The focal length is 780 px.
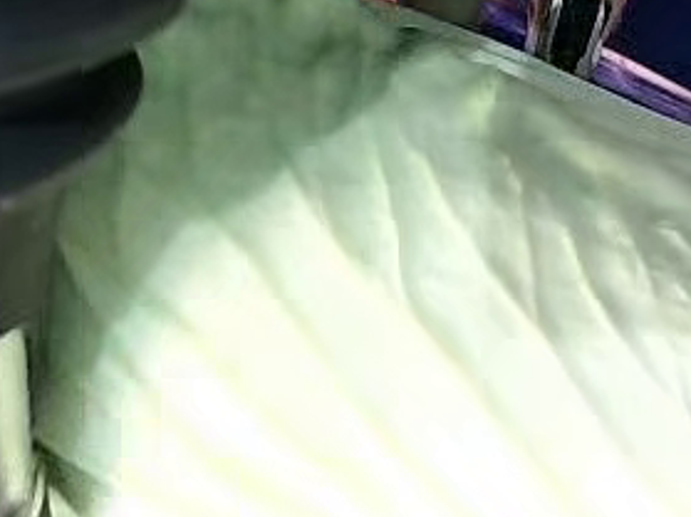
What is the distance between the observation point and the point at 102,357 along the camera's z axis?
82mm

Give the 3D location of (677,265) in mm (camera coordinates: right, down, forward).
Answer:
(36, 1, 83)

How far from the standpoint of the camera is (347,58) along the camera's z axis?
0.085 m

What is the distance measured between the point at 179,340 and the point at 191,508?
20mm

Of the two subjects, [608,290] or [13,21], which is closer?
[13,21]

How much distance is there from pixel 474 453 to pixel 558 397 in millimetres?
11

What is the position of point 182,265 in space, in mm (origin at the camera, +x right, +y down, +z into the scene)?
(-17, 1, 80)

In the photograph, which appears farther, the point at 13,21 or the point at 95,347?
the point at 95,347

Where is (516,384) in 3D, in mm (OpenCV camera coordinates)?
(18, 13, 80)

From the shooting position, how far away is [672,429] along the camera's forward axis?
8.1cm

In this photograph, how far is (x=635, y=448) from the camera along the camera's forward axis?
0.265ft

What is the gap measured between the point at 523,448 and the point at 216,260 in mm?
37

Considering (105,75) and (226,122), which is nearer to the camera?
(105,75)

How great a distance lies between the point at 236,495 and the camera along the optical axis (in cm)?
8.4

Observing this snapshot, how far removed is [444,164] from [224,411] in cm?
3.5

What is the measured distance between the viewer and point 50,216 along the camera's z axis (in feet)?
0.213

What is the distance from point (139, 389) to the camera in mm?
81

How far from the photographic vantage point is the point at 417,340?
0.079 metres

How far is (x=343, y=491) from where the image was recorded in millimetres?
81

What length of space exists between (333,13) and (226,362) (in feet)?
0.131
